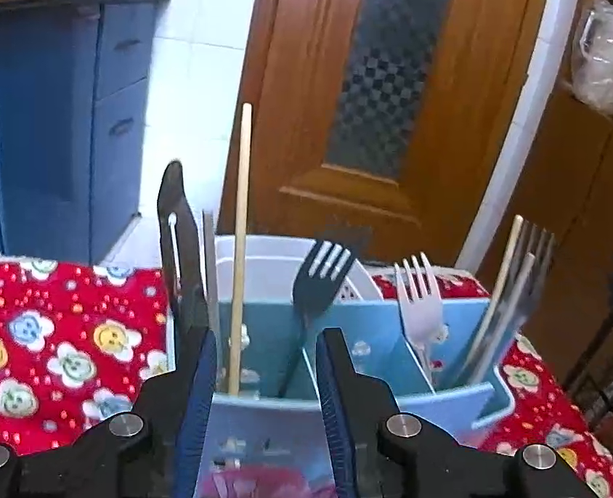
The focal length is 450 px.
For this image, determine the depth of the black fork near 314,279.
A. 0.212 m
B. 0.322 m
A. 0.212 m
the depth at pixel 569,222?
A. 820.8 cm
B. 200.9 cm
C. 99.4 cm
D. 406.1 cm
C. 99.4 cm
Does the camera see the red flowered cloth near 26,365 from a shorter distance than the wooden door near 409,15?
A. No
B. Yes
B. Yes
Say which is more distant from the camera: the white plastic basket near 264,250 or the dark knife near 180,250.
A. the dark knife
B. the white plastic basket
B. the white plastic basket
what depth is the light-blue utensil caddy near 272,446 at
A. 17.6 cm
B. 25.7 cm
A. 17.6 cm
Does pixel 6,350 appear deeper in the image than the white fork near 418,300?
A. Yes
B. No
A. Yes
